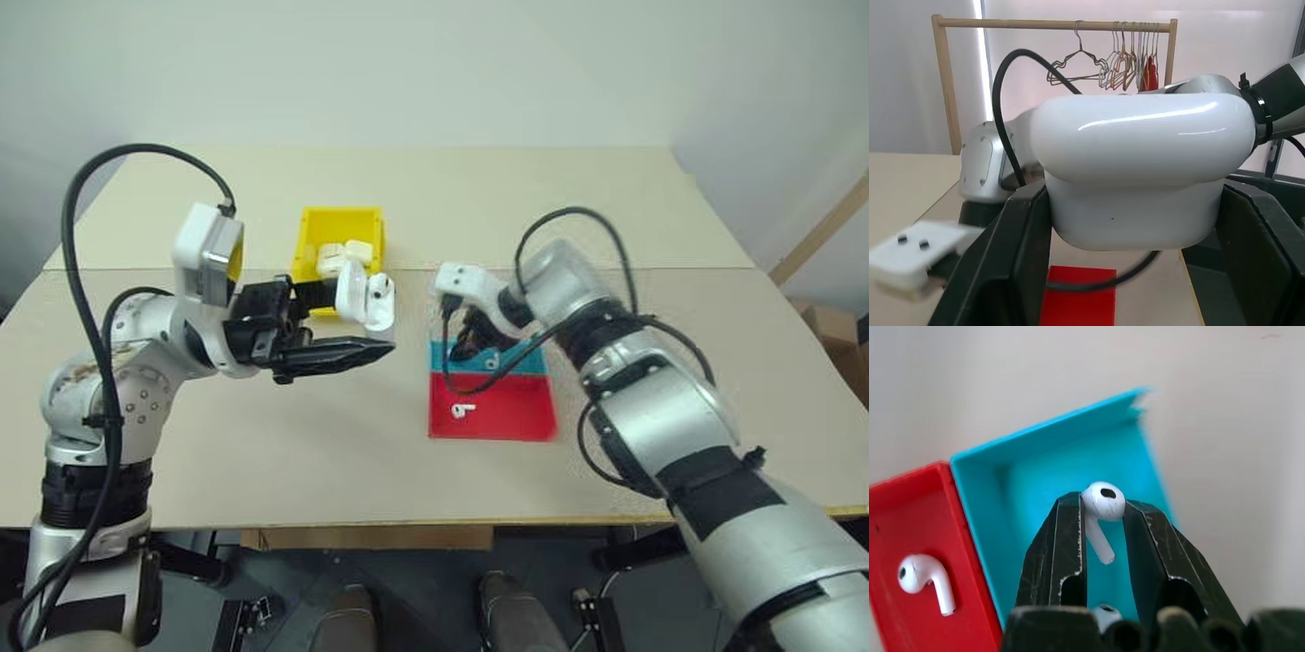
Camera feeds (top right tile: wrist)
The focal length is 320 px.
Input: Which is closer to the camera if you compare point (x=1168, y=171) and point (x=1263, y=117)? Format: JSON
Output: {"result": "point (x=1168, y=171)"}
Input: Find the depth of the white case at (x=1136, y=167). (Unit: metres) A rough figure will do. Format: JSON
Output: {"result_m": 0.08}
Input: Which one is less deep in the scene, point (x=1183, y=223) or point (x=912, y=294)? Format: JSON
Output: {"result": "point (x=1183, y=223)"}
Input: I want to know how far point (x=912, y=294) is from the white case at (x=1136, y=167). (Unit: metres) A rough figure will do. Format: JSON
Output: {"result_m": 0.17}
